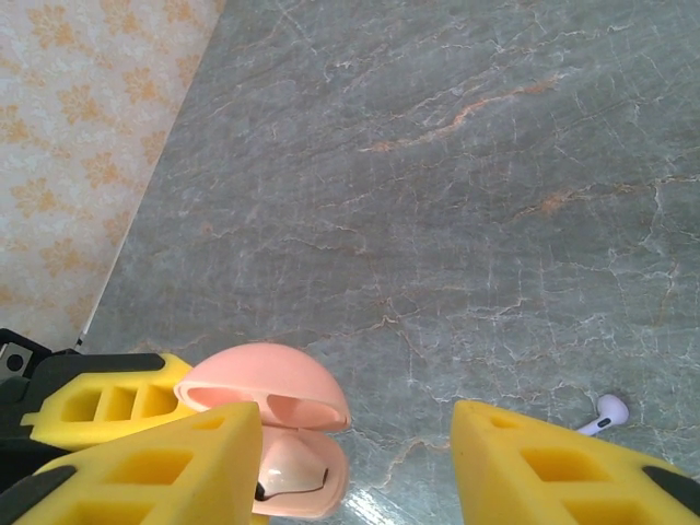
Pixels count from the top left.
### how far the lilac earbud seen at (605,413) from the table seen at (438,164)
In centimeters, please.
About 22 cm apart.

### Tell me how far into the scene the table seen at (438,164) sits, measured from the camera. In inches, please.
The table seen at (438,164) sits about 14 in away.

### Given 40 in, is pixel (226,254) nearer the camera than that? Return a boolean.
True

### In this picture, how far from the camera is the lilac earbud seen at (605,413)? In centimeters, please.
24 cm.

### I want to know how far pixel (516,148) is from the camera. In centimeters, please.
33 cm.

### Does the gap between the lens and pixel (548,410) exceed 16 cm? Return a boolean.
True

